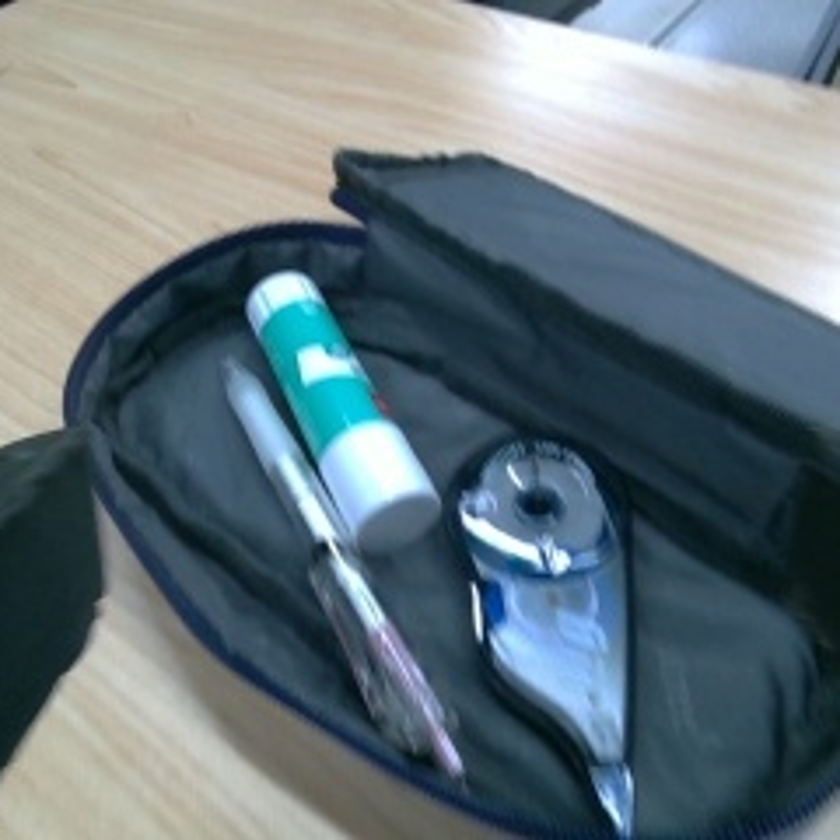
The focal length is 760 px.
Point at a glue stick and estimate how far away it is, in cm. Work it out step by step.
Location: (383, 495)
Edges: (301, 430), (372, 391)
Span in the image = √((372 - 301)² + (430 - 391)²) = 81 px
Actual span ≈ 2.2 cm
Distance from the camera = focal length × actual span / span in the image = 760 × 2.2 / 81 = 20.6 cm
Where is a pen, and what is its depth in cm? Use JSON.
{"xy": [404, 708], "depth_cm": 17.4}
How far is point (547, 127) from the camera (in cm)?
35.8
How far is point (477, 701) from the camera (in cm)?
18.3
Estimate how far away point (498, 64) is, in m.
0.400
